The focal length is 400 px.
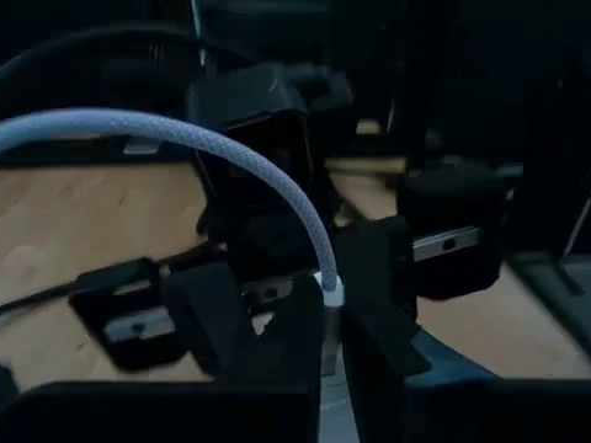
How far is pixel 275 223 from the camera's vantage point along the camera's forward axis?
6.31 inches

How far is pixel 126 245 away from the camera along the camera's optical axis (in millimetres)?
374

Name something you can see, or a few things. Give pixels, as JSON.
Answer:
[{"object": "USB", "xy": [139, 129]}]

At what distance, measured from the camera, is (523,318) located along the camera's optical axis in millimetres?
312

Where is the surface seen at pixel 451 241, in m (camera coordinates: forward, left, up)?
(0.169, -0.066, -0.009)

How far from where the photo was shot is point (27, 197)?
0.439m

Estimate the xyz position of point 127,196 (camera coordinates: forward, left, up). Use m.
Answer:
(0.450, 0.191, 0.029)

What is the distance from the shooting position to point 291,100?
0.147m

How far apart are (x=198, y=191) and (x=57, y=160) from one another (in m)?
0.212

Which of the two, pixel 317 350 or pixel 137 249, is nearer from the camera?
pixel 317 350

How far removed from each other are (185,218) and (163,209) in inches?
1.24

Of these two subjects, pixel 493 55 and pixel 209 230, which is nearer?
pixel 209 230

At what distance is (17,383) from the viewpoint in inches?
9.94

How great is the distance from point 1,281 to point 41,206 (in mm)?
122

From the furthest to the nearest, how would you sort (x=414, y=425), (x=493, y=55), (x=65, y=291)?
(x=493, y=55) → (x=65, y=291) → (x=414, y=425)

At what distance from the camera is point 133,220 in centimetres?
41.0

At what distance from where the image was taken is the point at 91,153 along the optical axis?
53.5cm

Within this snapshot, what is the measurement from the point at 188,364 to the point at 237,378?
241mm
